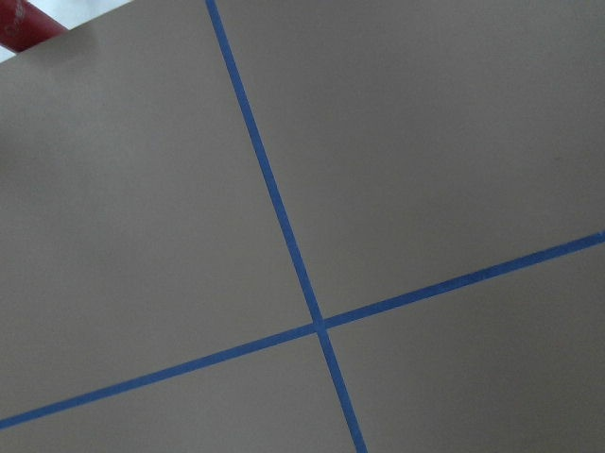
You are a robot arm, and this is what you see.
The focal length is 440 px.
[request] Range to the spot at pixel (360, 398)?
A) 41.4cm B) 20.1cm
[reply] A
[request] Could you estimate how far the spot at pixel (224, 391) is from the camera?
A) 21.4cm B) 10.6cm C) 43.5cm
[reply] C
[request] The spot at pixel (491, 203) — depth?
A) 131.8cm B) 40.4cm C) 238.2cm D) 73.0cm
[reply] B
[request] Range to the spot at pixel (369, 381)?
A) 61.0cm B) 41.4cm
[reply] B
[request] Could you work out the distance between the spot at pixel (360, 398) and the spot at pixel (424, 142)?
A) 24.9cm B) 15.5cm
[reply] A
[request] For this photo, is the spot at pixel (143, 17) or the spot at pixel (490, 268) closer to the camera?
A) the spot at pixel (143, 17) B) the spot at pixel (490, 268)
[reply] B
